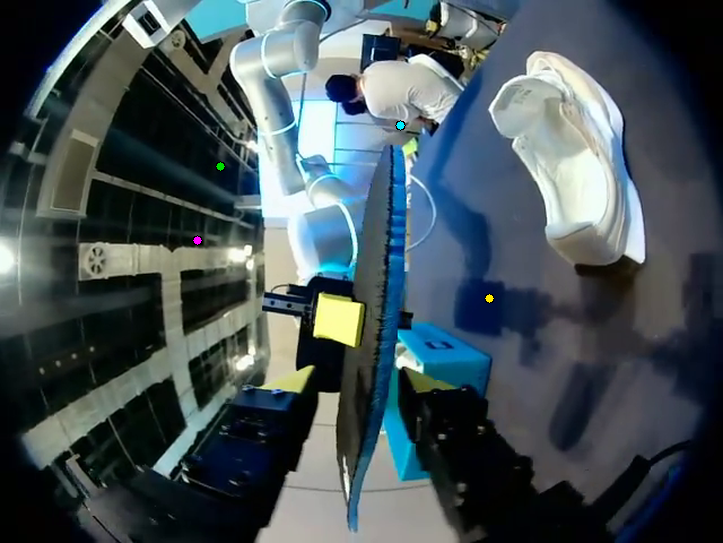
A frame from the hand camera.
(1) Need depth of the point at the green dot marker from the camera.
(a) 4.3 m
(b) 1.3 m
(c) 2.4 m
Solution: (a)
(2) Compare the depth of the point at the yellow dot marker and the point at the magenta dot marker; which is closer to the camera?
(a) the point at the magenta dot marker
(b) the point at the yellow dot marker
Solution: (b)
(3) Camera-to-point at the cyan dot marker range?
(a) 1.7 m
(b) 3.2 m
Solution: (a)
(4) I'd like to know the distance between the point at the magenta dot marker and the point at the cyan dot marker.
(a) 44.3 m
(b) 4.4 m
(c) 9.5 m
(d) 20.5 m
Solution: (b)
